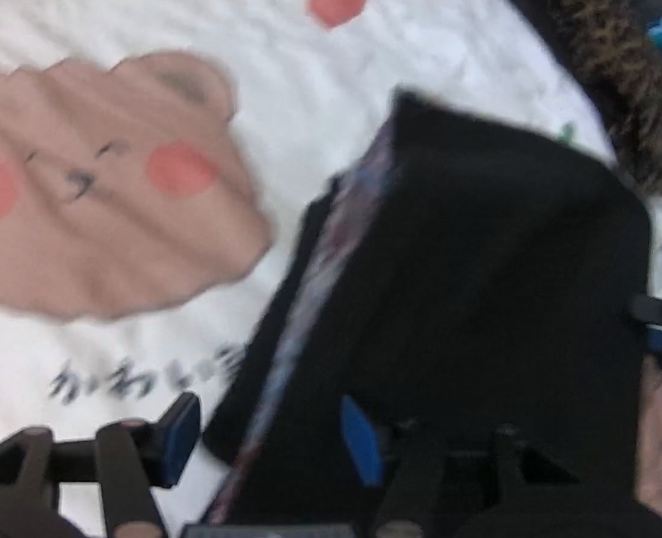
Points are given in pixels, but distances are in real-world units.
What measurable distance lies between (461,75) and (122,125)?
251mm

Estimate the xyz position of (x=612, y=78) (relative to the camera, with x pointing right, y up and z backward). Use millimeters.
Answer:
(265, 174, -323)

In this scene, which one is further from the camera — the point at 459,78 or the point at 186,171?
the point at 459,78

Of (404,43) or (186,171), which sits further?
(404,43)

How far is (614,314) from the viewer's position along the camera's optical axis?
0.256 metres

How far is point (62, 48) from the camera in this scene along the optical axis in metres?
0.224

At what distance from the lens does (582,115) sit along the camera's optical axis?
34.6 centimetres

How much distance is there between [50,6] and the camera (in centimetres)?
23.4

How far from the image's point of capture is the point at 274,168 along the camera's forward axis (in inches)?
9.41

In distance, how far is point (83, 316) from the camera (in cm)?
18.1

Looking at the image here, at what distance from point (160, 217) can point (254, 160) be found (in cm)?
6.1

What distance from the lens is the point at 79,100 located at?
21.5 cm

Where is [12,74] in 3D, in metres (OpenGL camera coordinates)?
(-0.191, 0.126, -0.205)

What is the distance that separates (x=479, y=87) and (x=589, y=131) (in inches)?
4.68

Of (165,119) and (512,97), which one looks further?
(512,97)

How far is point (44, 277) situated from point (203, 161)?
0.334ft

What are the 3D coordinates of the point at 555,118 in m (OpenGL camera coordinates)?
(0.196, 0.129, -0.334)

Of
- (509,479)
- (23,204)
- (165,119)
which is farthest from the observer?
(165,119)

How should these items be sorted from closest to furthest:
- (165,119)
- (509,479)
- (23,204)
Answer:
(509,479), (23,204), (165,119)

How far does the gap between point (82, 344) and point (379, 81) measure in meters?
0.248

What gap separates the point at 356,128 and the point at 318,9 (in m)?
0.122

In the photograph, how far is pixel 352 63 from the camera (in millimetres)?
290

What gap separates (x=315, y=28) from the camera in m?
0.295
